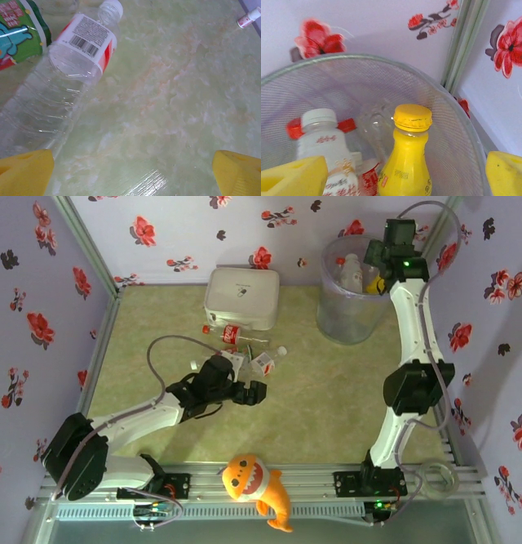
The bin seen at (449, 112), left or right of the fingertips, and how much in cm? About 4.5 centimeters to the right, I think.
Check whether the end effector's approach axis comes within 5 centimeters of the yellow bottle seen at (406, 166). True or false? False
Give the lateral move that would center the gripper on the white bottle seen at (334, 147). In cm, please. 7.5 centimeters to the left, more or less.
Quick check: fingertips to the bin seen at (449, 112), along the approach axis, how far in cm? 9.2 centimeters forward.
